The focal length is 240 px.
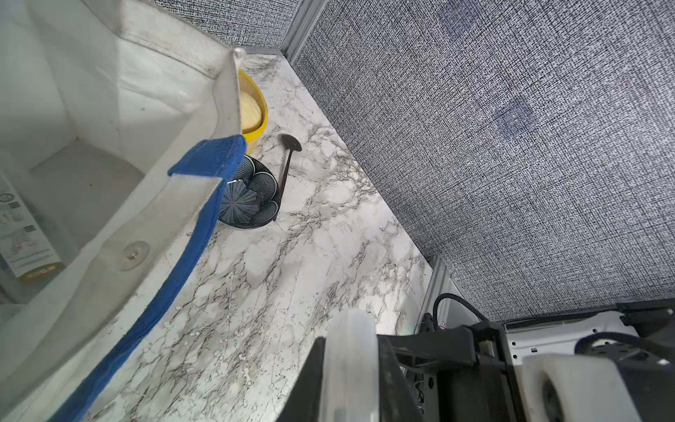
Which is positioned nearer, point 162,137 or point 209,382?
point 162,137

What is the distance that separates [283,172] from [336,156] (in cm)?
18.5

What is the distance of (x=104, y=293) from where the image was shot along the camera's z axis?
0.10 metres

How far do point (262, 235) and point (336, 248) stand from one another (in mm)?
157

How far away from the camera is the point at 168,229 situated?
0.383 ft

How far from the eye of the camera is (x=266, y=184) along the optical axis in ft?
1.23

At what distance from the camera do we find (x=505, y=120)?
20.50 inches

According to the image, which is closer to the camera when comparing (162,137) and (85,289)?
(85,289)

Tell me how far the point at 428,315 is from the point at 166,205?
1.944 ft

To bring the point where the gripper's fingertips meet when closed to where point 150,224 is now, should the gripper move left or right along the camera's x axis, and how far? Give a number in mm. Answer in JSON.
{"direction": "left", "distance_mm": 97}

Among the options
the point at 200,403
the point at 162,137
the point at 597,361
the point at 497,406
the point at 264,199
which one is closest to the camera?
the point at 597,361

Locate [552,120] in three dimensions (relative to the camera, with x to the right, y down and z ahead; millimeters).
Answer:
(426, -182, 483)

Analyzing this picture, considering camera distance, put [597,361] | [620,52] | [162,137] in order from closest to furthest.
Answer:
[597,361] < [162,137] < [620,52]

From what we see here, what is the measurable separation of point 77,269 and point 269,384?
0.28 m

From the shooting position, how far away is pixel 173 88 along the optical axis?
0.19m

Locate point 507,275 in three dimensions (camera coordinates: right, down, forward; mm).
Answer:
(463, 161, 672)

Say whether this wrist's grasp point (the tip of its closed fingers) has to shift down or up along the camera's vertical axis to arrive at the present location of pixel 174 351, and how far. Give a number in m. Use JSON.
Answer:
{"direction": "down", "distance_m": 0.091}

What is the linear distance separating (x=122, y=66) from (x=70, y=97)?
0.346 feet

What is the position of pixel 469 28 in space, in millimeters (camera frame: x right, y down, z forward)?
(256, -358, 484)

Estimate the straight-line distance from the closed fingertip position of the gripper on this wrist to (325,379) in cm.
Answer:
2.6

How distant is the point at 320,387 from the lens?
7.2 centimetres

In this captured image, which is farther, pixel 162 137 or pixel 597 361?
pixel 162 137

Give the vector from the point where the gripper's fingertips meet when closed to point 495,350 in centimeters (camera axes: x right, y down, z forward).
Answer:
(9.6, 3.1, 5.5)

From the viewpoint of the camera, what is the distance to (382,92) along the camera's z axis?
24.48 inches

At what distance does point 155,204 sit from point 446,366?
19.2cm

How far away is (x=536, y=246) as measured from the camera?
1.980 ft

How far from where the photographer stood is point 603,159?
1.555 feet
